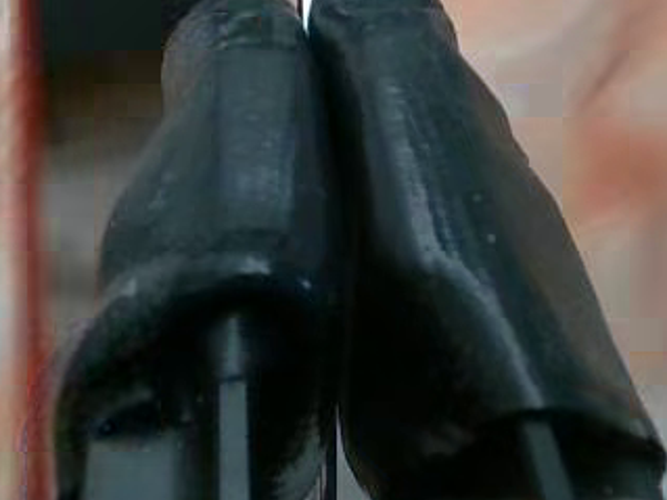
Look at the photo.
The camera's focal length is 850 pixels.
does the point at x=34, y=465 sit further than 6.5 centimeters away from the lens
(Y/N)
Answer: Y
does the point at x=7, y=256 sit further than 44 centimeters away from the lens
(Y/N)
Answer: N
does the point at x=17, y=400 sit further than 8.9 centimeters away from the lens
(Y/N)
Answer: Y
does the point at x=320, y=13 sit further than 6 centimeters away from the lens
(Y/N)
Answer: Y
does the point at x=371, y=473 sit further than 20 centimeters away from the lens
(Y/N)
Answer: N
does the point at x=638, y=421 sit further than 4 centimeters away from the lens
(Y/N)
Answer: Y
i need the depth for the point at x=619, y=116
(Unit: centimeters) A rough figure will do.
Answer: From the lens, the point at x=619, y=116 is about 18 centimeters away.
